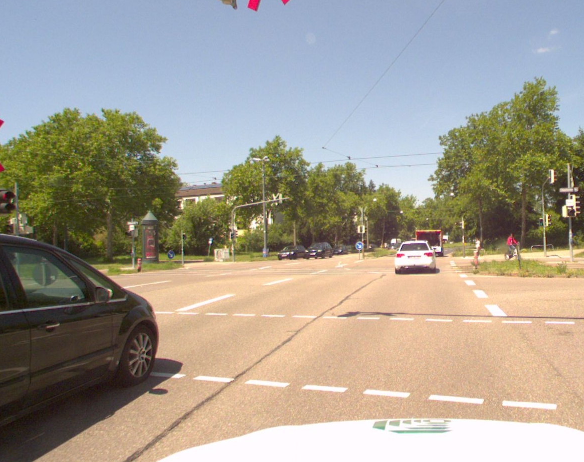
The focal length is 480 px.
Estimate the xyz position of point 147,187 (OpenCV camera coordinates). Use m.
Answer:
(-14.21, -4.46, 55.38)

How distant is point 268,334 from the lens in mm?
8147

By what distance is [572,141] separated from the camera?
3626 cm

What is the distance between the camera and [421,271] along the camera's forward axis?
2100 cm

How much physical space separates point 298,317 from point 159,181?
158 feet

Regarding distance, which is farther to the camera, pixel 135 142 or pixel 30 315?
pixel 135 142

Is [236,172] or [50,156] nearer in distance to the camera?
[50,156]

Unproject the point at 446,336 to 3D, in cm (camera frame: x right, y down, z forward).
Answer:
(236, 159, 705)

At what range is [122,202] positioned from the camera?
176ft

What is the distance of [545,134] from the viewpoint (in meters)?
36.4

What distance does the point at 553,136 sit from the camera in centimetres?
4288

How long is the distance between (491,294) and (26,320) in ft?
31.9

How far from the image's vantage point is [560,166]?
35698 mm

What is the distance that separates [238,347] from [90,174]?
49.2 metres

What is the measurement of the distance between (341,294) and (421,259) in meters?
7.14

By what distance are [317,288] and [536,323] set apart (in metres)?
8.33

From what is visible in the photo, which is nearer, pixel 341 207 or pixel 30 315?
pixel 30 315

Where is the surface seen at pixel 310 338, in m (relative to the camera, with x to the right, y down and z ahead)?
(0.34, 1.63, 7.58)

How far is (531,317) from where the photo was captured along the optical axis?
788cm

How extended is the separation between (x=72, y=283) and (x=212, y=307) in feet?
23.3

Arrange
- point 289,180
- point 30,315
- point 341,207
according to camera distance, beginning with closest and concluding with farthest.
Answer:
1. point 30,315
2. point 289,180
3. point 341,207

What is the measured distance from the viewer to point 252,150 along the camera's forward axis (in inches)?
2455

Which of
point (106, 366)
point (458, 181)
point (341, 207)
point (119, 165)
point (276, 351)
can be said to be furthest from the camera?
point (341, 207)
